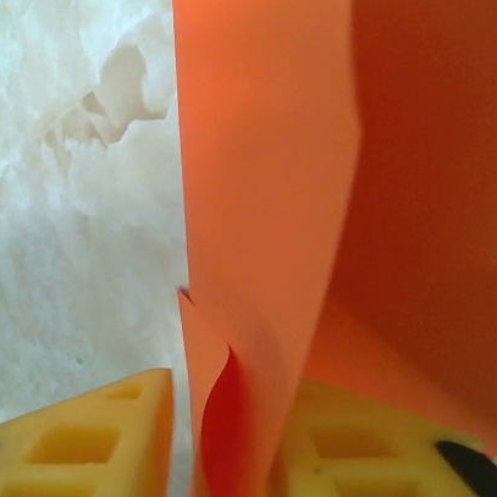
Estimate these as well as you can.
up or down, end-effector frame, gripper line to the orange paper located at column 436, row 38, how far
up 6.3 cm
Please report the left/right offset of the orange paper located at column 436, row 38 from the gripper.
right 3.8 cm
how much further forward from the jaw tips to the orange paper located at column 436, row 38
approx. 1.7 cm
